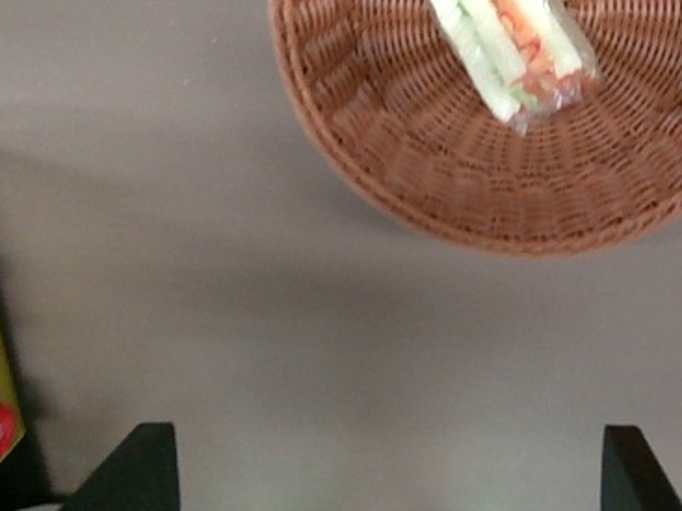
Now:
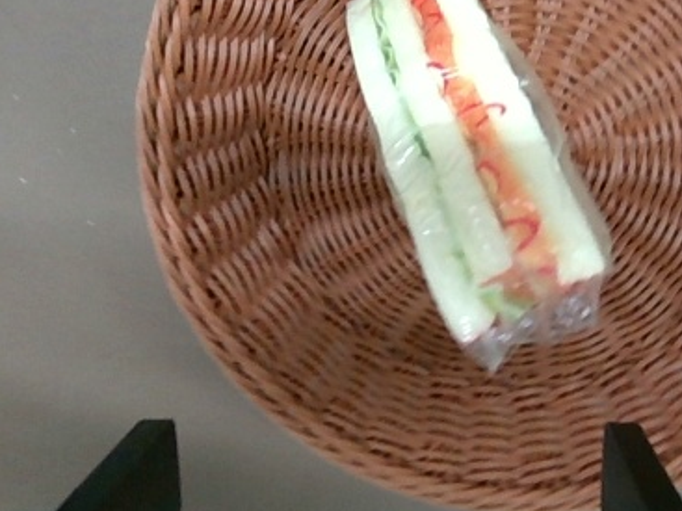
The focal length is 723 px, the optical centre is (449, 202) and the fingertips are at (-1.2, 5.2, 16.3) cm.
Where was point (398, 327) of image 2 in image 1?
[462, 146]
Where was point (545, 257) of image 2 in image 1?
[546, 63]
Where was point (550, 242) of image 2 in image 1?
[548, 53]
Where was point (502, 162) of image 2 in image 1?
[514, 10]
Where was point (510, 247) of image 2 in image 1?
[524, 61]
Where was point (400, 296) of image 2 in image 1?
[461, 122]
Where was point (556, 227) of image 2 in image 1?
[550, 44]
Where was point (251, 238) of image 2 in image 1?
[354, 95]
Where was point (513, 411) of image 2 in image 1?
[550, 192]
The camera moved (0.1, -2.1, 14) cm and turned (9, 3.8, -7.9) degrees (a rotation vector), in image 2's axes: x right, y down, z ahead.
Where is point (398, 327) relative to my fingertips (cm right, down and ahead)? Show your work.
In image 1: (462, 146)
Lens distortion: small
Without the rotation = (462, 146) rotated by (-9, -3.8, 7.9) degrees = (414, 258)
Shift in y = 258 - 327 = -69 px
Pixels from centre = 258 - 202 = 56 px
Depth = (focal length × move down - pixels from centre × move ahead) / shift = (723 × (-2.1) - 56 × 14) / (-69) = (-1518.3 - 784) / (-69) = -2302.3 / (-69) = 33.4 cm
Right of the camera = (x - centre x) × depth / focal length = (398 - 449) × 33.4 / 723 = -2.4 cm
Down from the camera = (y - centre y) × depth / focal length = (327 - 202) × 33.4 / 723 = 5.8 cm
Offset = (right, down, depth) - fingertips = (-2.4, 5.8, 33.4) - (-1.2, 5.2, 16.3) = (-1.2, 0.6, 17.1) cm
Between the fingers? no
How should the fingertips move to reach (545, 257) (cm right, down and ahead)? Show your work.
In image 1: (546, 63)
Lens distortion: small
Without the rotation = (546, 63) rotated by (-9, -3.8, 7.9) degrees = (506, 189)
Shift in y = 189 - 257 = -68 px
Pixels from centre = 189 - 202 = -13 px
Depth = (focal length × move down - pixels from centre × move ahead) / shift = (723 × (-2.1) - (-13) × 14) / (-68) = (-1518.3 - (-182)) / (-68) = -1336.3 / (-68) = 19.7 cm
Right of the camera = (x - centre x) × depth / focal length = (545 - 449) × 19.7 / 723 = 2.6 cm
Down from the camera = (y - centre y) × depth / focal length = (257 - 202) × 19.7 / 723 = 1.5 cm
Offset = (right, down, depth) - fingertips = (2.6, 1.5, 19.7) - (-1.2, 5.2, 16.3) = (3.8, -3.7, 3.4) cm
Between the fingers? no
